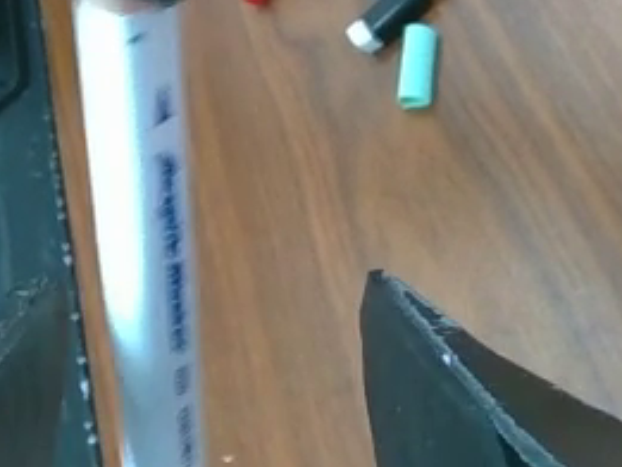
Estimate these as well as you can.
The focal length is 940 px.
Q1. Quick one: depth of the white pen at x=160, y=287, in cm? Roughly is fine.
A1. about 12 cm

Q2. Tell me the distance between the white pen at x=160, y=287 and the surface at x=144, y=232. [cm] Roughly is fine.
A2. about 1 cm

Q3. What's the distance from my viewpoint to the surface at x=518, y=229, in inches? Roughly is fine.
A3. about 13 in

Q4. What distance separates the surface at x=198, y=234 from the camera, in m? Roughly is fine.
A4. about 0.42 m

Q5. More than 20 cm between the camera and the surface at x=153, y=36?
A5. no

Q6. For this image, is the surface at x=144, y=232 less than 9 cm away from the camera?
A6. no

